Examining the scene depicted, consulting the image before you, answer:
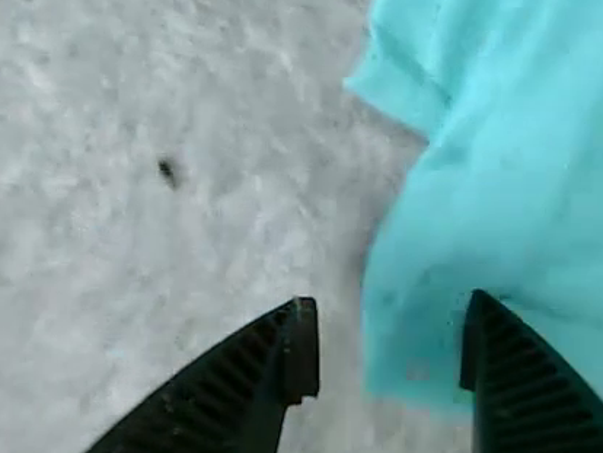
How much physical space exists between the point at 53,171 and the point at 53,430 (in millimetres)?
67

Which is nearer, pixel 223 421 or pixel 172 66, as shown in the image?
pixel 223 421

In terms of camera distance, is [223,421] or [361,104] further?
[361,104]

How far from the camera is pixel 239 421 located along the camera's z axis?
0.097 m

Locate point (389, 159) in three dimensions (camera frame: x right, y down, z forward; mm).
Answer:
(19, -14, 142)

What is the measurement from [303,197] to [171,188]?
30 mm

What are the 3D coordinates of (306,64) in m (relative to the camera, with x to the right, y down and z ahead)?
(0.001, -0.034, 0.138)

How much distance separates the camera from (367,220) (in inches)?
5.76

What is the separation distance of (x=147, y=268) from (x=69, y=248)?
19 millimetres

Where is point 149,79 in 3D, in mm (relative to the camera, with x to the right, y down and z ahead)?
(-32, -31, 143)

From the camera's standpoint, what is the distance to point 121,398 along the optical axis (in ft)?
0.548

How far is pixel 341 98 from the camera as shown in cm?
13.9

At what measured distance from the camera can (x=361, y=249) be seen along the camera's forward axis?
149mm

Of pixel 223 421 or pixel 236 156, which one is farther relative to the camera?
pixel 236 156

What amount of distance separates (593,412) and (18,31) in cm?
13.1

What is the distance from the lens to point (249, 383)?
105 millimetres

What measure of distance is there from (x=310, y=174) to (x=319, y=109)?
0.014 m

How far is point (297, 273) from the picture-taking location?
15.2 cm

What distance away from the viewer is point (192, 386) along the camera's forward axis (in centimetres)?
10.4

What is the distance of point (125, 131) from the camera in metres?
0.147

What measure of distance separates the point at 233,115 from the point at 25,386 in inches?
3.42
